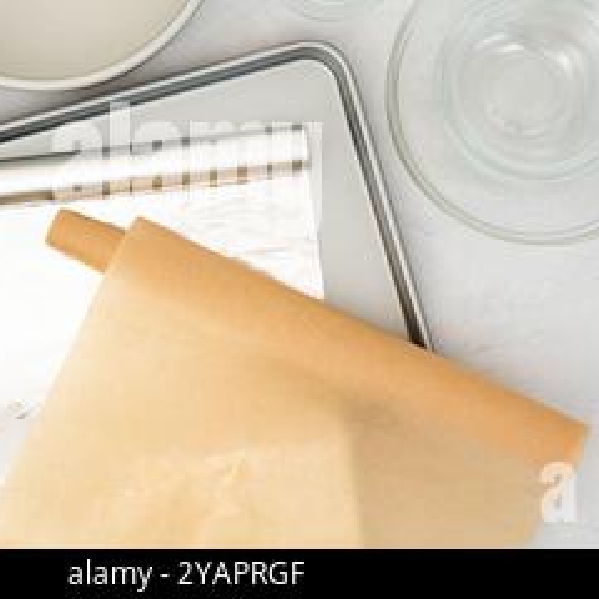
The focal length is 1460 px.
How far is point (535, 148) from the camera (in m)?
0.91
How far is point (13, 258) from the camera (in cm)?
89.2
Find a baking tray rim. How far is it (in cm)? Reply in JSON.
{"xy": [41, 126], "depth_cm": 89.5}
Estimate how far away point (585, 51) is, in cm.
92.0
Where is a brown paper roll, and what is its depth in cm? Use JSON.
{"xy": [265, 420], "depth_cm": 86.7}
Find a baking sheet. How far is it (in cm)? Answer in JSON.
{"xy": [180, 103], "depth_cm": 89.9}
